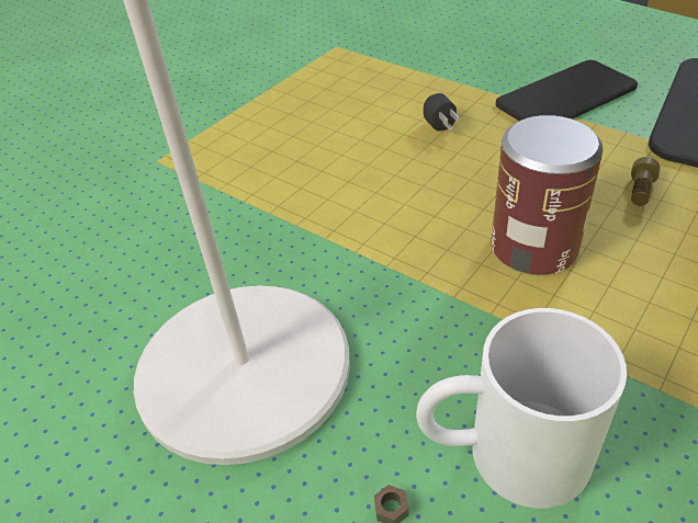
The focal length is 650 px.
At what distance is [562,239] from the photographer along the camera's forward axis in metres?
0.495

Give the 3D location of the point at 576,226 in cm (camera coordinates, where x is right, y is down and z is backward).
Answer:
(17.5, -2.7, -49.2)

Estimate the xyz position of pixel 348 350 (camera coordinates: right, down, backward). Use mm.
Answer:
(0, 64, -472)

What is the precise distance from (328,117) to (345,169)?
100mm

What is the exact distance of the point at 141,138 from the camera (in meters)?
0.717

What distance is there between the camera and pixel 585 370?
0.387 meters

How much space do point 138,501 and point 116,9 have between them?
793 mm

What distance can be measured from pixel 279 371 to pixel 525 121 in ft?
0.862

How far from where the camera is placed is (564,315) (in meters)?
0.372

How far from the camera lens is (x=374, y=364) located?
0.475 m

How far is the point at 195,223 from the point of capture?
1.234ft

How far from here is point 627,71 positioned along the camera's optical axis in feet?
2.490

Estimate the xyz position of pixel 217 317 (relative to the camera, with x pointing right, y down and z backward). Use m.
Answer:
(-0.099, 0.042, -0.501)

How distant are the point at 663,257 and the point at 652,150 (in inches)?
6.09

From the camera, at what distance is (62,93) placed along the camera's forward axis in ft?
2.624

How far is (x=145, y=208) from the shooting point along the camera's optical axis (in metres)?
0.627

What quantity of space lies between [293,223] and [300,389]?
0.194 meters

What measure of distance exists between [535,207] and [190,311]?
272 mm
